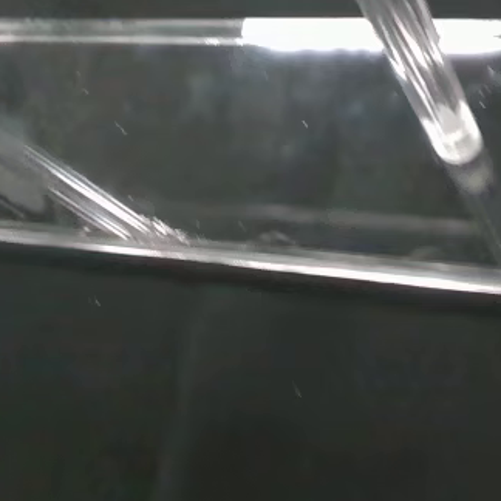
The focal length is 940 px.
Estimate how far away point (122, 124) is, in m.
0.358
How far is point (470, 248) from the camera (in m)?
0.294
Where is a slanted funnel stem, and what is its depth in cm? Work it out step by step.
Pixel: (408, 57)
Edges: (382, 43), (432, 22)
Size in pixels = sqrt((432 - 382)^2 + (43 - 22)^2) = 54 px
Real size ≈ 1.4 cm
Depth = focal length * real size / size in pixels = 940 * 1.4 / 54 = 24.4 cm
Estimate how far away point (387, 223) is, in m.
0.306
